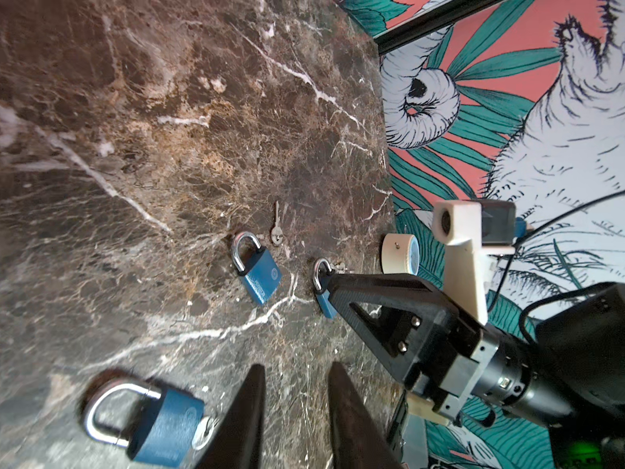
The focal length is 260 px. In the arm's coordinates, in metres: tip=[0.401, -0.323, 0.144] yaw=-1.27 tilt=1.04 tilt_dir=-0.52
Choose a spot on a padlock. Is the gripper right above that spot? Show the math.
Padlock: at (153, 422)
Where the gripper would land: (138, 331)
Error right in the picture ≈ 0.009 m
Error up in the picture ≈ -0.050 m
Picture right, in the arm's axes = (cos(yaw), sin(yaw)) = (cos(-1.27), sin(-1.27)) = (0.296, -0.955)
Picture up, in the arm's axes = (-sin(yaw), cos(yaw)) = (0.955, 0.296)
Move = error right × picture right + error up × picture up = 0.009 × (0.296, -0.955) + (-0.050) × (0.955, 0.296) = (-0.045, -0.023) m
New position = tip + move = (0.401, -0.323) + (-0.045, -0.023) = (0.356, -0.346) m
Distance to move = √((-0.045)² + (-0.023)²) = 0.051 m
Lined up (within 0.02 m)? 0.051 ≥ 0.02, so no
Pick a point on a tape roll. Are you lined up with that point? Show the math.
Tape roll: at (400, 253)
Where the gripper would land: (138, 331)
Error right in the picture ≈ 0.429 m
Error up in the picture ≈ 0.066 m
Picture right, in the arm's axes = (cos(yaw), sin(yaw)) = (cos(-1.27), sin(-1.27)) = (0.296, -0.955)
Picture up, in the arm's axes = (-sin(yaw), cos(yaw)) = (0.955, 0.296)
Move = error right × picture right + error up × picture up = 0.429 × (0.296, -0.955) + 0.066 × (0.955, 0.296) = (0.190, -0.390) m
New position = tip + move = (0.401, -0.323) + (0.190, -0.390) = (0.591, -0.713) m
Distance to move = √(0.190² + (-0.390)²) = 0.434 m
Lined up (within 0.02 m)? 0.434 ≥ 0.02, so no
